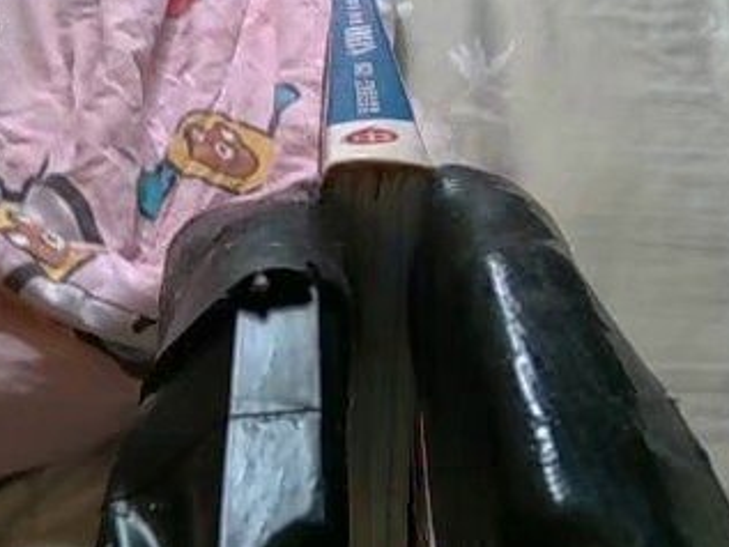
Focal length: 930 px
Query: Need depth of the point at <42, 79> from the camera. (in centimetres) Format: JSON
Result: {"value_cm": 62.7}
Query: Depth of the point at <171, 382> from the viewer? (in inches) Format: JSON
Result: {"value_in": 2.7}
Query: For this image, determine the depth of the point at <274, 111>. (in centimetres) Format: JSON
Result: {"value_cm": 56.8}
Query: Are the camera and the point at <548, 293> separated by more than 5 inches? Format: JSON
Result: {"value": false}
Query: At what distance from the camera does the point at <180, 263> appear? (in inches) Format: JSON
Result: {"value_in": 3.4}
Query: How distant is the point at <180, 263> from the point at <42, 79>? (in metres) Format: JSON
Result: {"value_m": 0.596}
